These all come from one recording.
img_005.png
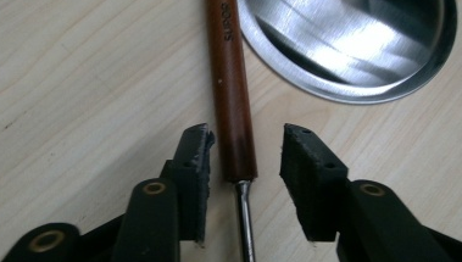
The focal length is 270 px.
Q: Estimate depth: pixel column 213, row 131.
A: 0.140 m
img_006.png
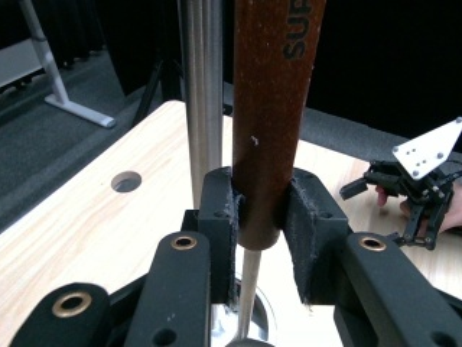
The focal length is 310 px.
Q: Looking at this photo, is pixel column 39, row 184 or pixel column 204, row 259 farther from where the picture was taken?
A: Pixel column 39, row 184
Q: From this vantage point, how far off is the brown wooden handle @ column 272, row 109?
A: 0.077 m
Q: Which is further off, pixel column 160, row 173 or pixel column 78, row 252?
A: Pixel column 160, row 173
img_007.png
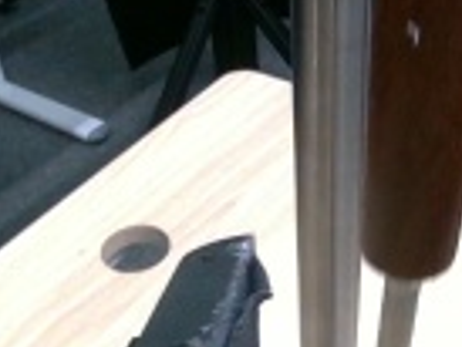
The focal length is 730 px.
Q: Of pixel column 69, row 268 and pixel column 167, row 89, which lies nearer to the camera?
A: Pixel column 69, row 268
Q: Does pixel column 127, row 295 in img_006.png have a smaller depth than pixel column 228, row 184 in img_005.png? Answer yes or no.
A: Yes
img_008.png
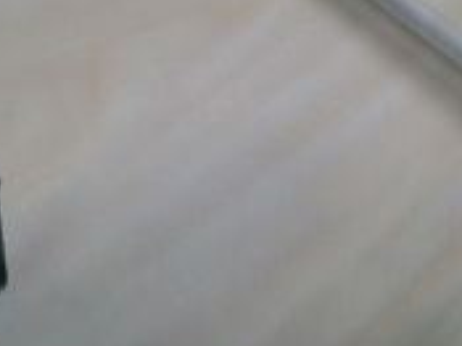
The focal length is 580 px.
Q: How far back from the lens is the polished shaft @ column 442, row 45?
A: 0.207 m
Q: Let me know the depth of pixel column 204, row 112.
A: 0.183 m
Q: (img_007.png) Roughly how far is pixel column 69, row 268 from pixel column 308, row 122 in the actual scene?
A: 0.396 m
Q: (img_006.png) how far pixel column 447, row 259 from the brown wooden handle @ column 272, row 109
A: 0.485 m
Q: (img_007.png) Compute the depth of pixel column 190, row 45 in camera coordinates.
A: 1.676 m
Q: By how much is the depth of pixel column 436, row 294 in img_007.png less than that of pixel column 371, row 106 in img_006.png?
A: 0.976 m
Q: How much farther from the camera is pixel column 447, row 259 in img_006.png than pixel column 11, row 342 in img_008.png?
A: 0.299 m
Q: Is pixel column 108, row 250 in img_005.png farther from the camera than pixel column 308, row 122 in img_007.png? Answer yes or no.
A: No
